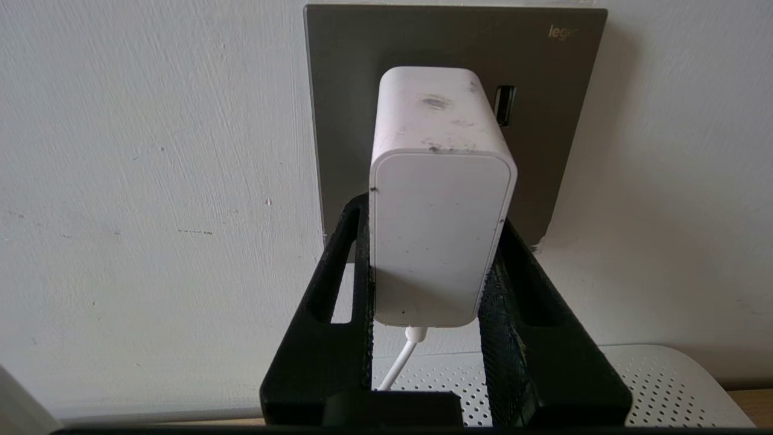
The true width of the white adapter is 3 cm.
The distance between the lens and the white adapter is 8 cm.
Judging from the image, the white adapter is about 8 cm long.
The 3D distance between the white adapter at (444,171) and the dark grey wall socket at (527,47) comes to 6 cm.
